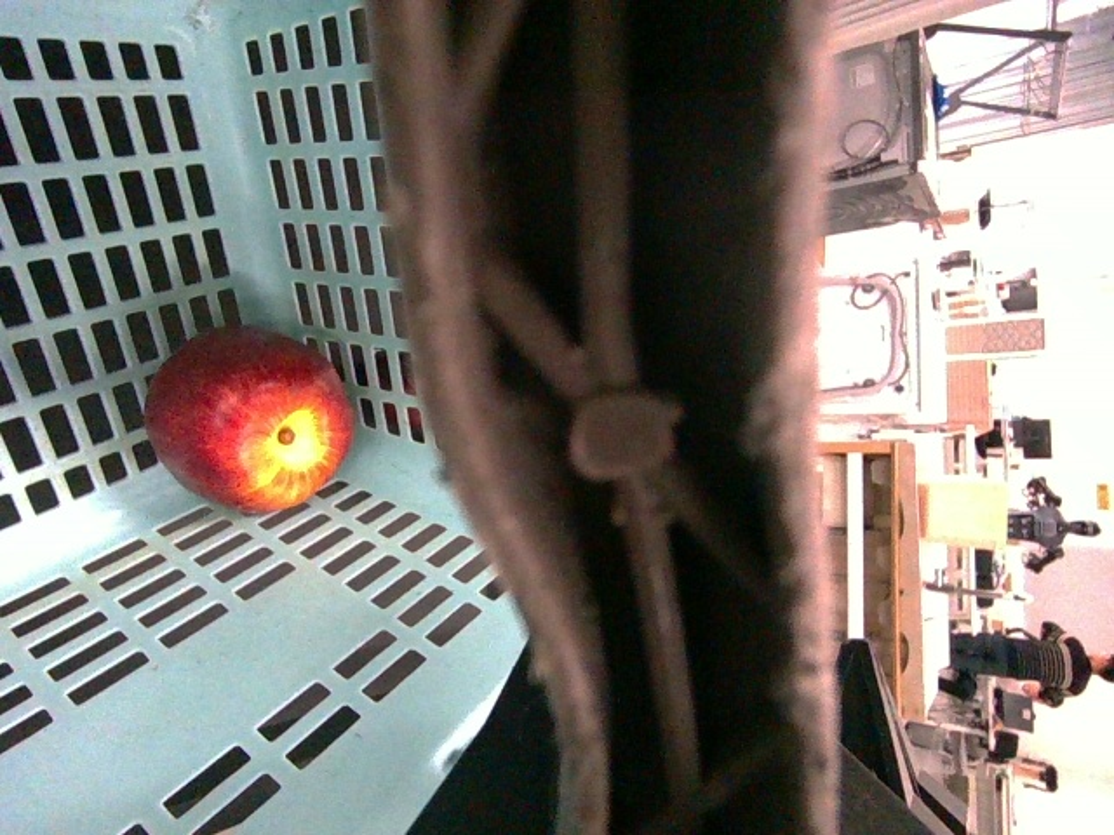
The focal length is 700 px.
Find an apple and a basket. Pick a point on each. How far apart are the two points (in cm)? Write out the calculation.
Apple: pixel (248, 418), depth: about 27.2 cm
Basket: pixel (227, 661), depth: about 24.1 cm
Gap in the image plane: about 8.6 cm
Depth gap = 27.2 - 24.1 = 3.1 cm
Total distance = sqrt(gap in the image plane^2 + depth gap^2) = sqrt(8.6^2 + 3.1^2) = 9.1 cm
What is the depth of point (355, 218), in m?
0.286
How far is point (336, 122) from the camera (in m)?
0.273
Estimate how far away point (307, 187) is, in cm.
29.3
